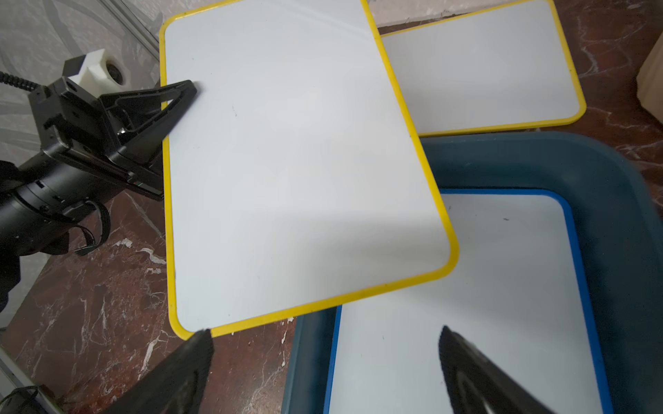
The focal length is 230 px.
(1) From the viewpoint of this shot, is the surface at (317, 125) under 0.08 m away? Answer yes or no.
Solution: no
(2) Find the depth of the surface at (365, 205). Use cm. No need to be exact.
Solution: 16 cm
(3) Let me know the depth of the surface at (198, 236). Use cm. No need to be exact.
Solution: 18 cm
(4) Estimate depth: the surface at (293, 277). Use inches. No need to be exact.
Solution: 6 in
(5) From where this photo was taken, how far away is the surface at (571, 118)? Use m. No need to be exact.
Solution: 0.26 m
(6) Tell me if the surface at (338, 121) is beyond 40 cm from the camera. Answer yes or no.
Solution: no
